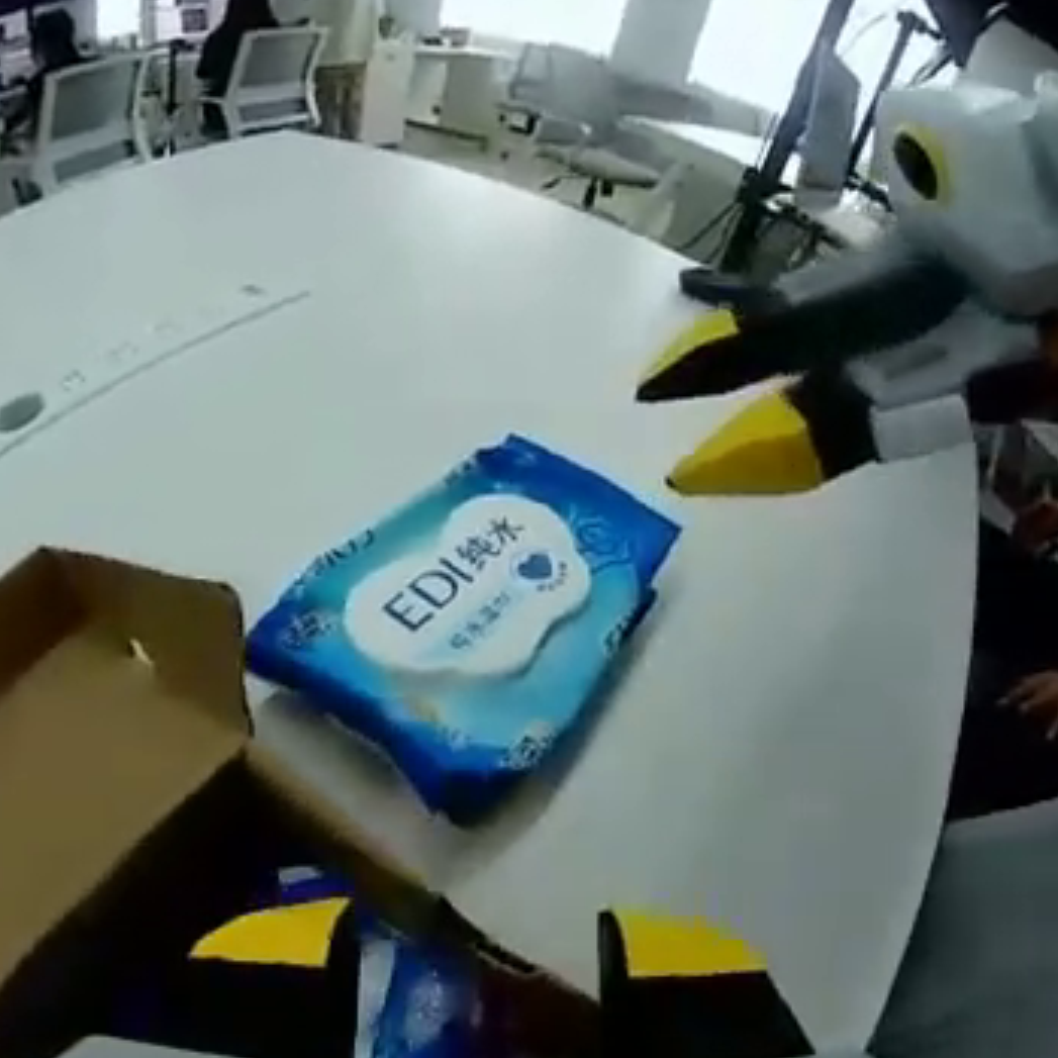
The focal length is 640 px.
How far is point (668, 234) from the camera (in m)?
2.115
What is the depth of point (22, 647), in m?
0.220
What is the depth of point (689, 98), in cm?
272.8
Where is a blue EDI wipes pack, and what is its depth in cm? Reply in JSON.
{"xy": [462, 629], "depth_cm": 24.0}
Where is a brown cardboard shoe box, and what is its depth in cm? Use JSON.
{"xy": [50, 792], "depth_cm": 15.2}
